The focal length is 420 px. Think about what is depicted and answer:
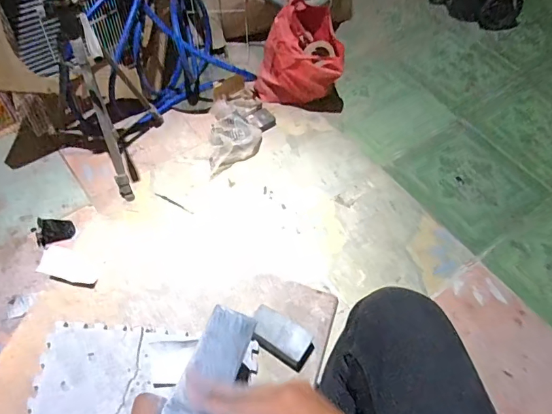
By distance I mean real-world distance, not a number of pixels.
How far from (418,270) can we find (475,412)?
0.75 metres

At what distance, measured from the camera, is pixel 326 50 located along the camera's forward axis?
1.34 meters

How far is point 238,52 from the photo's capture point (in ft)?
5.19

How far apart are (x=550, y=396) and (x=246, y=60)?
4.516ft

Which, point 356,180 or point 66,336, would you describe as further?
point 356,180

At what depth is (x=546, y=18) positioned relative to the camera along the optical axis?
6.414 ft

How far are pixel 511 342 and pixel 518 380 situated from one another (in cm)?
9.2

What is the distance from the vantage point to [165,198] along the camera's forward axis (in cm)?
125.1

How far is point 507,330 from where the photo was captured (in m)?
1.10

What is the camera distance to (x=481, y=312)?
112.6 cm

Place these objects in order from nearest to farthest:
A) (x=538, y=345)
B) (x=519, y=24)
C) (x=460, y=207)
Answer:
(x=538, y=345) < (x=460, y=207) < (x=519, y=24)

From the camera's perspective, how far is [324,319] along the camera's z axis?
657mm

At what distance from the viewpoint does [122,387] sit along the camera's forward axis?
57.1 centimetres

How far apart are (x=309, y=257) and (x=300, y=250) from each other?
32mm

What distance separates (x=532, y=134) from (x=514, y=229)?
0.38 m

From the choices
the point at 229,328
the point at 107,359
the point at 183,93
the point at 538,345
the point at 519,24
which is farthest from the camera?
the point at 519,24

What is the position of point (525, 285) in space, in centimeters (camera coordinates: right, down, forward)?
(67.3, 21.3, 116.9)

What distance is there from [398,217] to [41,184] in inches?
41.68

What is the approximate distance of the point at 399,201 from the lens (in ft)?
4.29

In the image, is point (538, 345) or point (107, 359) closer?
point (107, 359)

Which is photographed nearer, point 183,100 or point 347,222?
point 347,222

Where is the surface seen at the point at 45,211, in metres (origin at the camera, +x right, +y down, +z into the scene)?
(-0.654, 0.012, 1.176)

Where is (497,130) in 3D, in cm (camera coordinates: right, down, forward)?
(74.7, -25.6, 149.0)
